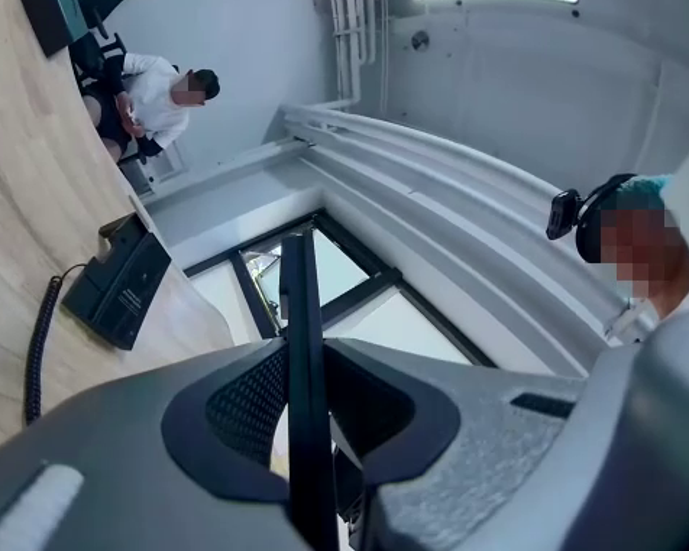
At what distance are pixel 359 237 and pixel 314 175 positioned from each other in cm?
74.9

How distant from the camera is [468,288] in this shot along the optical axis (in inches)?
42.71

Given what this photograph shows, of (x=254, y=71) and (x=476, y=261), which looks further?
(x=254, y=71)

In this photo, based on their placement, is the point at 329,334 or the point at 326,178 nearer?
the point at 329,334

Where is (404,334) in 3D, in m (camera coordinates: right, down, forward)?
(0.353, 0.351, 1.302)

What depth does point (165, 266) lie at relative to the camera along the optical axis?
318 millimetres

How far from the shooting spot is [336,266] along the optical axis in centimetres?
169.5

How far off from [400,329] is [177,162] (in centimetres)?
247.6

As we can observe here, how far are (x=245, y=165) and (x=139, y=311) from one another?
2.180m

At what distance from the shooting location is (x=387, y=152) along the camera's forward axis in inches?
51.50

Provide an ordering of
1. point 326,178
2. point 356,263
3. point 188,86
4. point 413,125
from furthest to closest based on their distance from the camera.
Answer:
point 413,125 > point 326,178 > point 356,263 > point 188,86

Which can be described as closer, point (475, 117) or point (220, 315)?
point (220, 315)

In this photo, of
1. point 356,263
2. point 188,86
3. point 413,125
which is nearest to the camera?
point 188,86

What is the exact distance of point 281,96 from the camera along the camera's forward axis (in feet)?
6.181

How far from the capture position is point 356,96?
1958mm

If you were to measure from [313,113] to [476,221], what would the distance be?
62.61 inches

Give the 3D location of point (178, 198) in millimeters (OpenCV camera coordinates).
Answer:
(-1689, -741, 1756)

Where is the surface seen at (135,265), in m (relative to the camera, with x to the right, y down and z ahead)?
(-0.314, -0.002, 0.246)

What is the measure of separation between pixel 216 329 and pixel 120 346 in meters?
0.590

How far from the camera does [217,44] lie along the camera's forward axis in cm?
113.5

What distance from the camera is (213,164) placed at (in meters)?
1.684

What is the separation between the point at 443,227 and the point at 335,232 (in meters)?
0.826

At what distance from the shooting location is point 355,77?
1.797 metres
